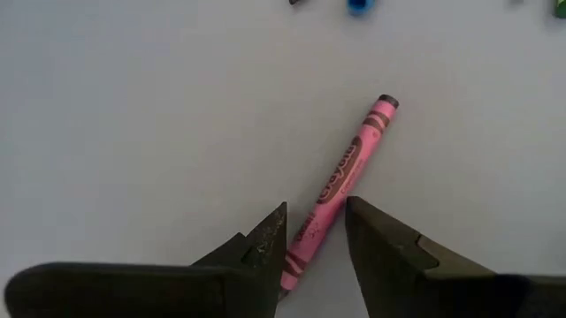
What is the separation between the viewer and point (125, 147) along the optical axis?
0.11m

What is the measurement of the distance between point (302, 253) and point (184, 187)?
0.160ft

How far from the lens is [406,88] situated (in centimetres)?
10.7

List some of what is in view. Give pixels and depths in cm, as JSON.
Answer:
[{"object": "single pink crayon", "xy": [341, 177], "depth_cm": 9.6}]

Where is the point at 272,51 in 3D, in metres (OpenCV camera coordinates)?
(-0.005, -0.044, 0.113)

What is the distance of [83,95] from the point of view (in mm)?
115

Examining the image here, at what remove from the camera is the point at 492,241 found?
9.5cm

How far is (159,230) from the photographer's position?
4.06 inches

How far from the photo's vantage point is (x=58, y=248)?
4.11 inches

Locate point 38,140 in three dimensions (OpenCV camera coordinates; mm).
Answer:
(-99, -9, 113)

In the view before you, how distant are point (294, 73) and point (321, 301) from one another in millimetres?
83

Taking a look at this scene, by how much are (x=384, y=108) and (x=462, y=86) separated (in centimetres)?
3.3

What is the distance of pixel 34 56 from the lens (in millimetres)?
120

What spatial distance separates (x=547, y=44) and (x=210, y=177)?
13.5cm

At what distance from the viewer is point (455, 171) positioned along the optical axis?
100mm

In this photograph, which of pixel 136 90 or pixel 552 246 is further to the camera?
pixel 136 90
